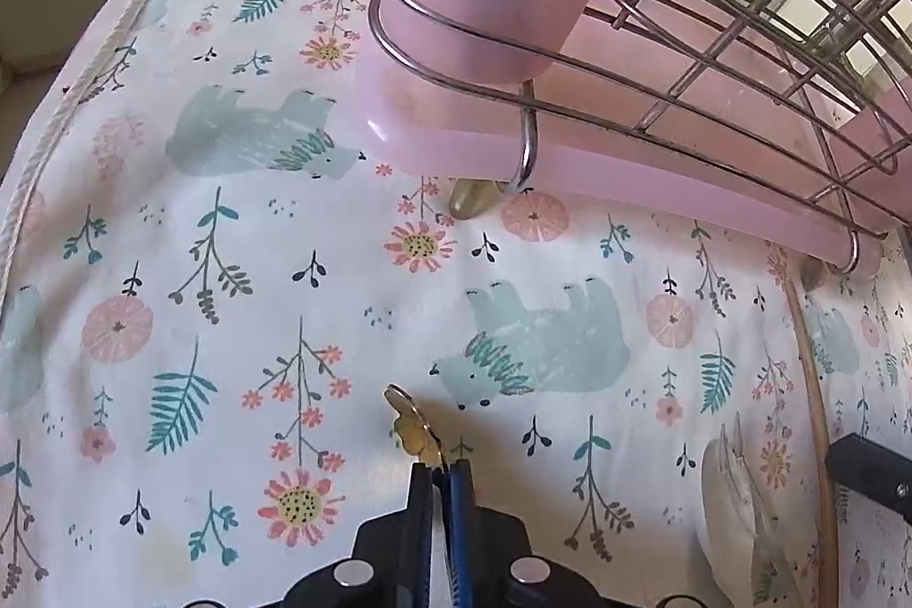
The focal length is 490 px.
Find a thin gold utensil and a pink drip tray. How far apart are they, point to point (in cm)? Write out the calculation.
Thin gold utensil: at (412, 424), depth: about 13.2 cm
Pink drip tray: at (605, 164), depth: about 13.6 cm
Gap across the image: about 9.6 cm
Depth gap = 13.6 - 13.2 = 0.4 cm
Straight-line distance = sqrt(gap across the image^2 + depth gap^2) = sqrt(9.6^2 + 0.4^2) = 9.6 cm
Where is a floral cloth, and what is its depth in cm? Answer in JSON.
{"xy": [254, 260], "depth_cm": 13.5}
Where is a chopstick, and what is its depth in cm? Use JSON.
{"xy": [819, 419], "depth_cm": 17.4}
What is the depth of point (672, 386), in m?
0.156
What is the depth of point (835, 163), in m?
0.171
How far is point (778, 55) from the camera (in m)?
0.196
